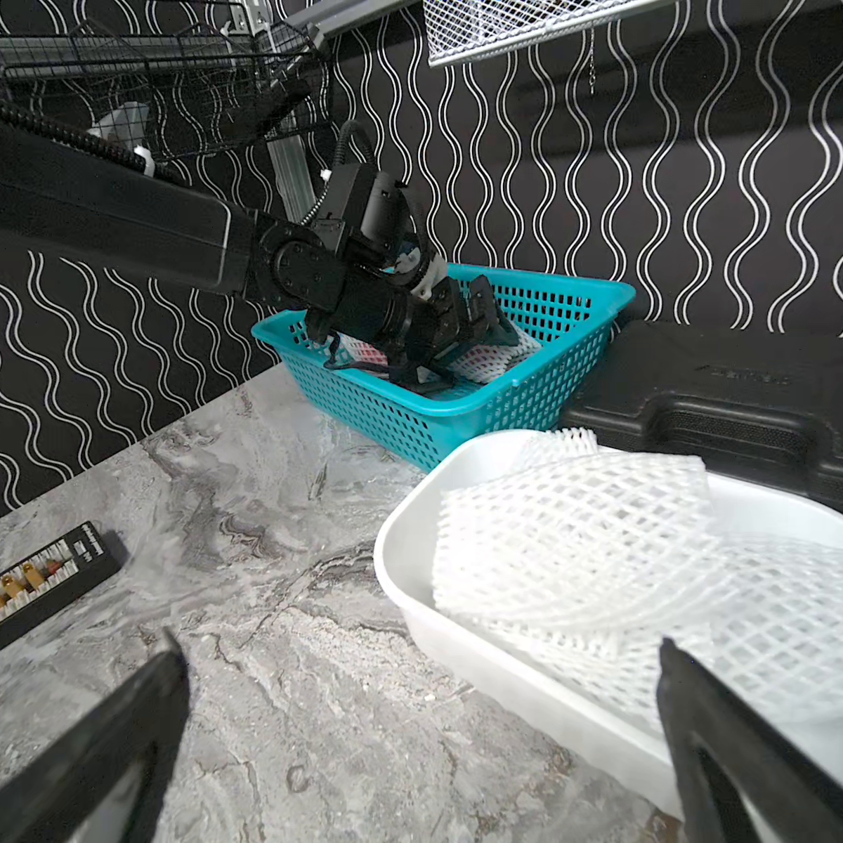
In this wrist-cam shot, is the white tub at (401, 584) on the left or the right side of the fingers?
left
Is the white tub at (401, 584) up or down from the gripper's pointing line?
down
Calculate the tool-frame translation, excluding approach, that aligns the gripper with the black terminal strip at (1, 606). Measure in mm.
left: 326 mm and down: 195 mm
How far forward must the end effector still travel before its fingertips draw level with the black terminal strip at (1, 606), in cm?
19.3 cm
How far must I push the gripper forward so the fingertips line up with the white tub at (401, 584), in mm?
141 mm
